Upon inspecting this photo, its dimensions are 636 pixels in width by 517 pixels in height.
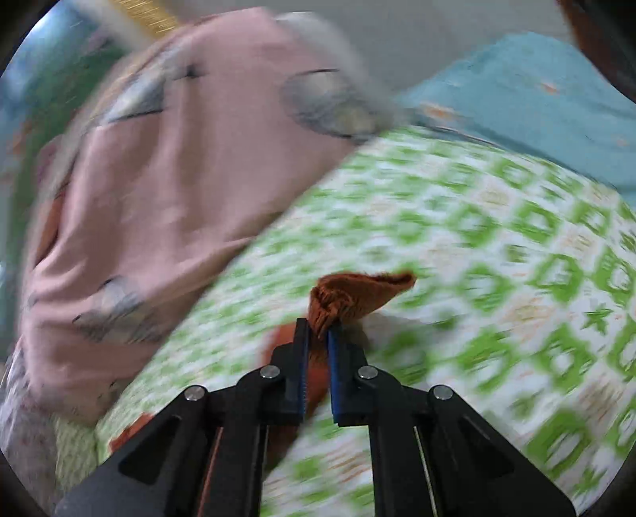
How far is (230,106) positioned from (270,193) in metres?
0.167

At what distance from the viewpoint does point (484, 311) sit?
148 mm

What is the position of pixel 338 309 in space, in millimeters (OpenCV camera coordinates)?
(11, 22, 114)

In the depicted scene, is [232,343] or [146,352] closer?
[232,343]

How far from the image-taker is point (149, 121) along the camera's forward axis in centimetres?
27.9

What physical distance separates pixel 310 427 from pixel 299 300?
0.141 meters

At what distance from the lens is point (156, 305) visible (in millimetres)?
358

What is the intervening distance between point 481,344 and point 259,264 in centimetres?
30.3

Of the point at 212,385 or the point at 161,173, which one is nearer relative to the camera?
the point at 212,385

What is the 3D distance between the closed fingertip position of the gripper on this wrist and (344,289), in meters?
0.027

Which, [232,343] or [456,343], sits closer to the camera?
[456,343]

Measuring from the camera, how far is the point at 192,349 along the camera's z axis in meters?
0.352

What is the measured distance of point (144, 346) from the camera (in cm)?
38.4

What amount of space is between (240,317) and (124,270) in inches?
9.51

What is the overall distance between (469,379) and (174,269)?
40.9cm

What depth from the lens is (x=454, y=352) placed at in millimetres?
145

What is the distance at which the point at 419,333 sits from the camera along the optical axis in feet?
0.557

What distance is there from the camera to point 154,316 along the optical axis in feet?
1.205

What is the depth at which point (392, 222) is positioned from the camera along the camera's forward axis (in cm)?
26.2

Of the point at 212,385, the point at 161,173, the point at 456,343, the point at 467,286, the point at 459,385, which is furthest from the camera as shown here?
the point at 161,173

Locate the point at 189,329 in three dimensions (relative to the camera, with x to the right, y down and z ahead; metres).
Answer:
(-0.227, 0.119, 0.387)

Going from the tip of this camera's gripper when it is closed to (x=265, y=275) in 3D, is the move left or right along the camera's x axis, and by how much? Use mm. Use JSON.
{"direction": "left", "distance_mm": 71}

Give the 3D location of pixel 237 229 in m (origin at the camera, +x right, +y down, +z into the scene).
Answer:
(-0.125, -0.055, 0.375)

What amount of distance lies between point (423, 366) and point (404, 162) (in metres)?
0.285

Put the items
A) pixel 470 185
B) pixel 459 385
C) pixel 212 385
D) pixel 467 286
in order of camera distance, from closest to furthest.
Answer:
1. pixel 459 385
2. pixel 467 286
3. pixel 470 185
4. pixel 212 385

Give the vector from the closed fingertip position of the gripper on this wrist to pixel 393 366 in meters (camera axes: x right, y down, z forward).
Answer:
(0.057, 0.040, 0.035)

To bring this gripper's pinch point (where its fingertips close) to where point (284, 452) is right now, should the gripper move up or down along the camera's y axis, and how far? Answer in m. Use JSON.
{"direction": "down", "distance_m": 0.131}
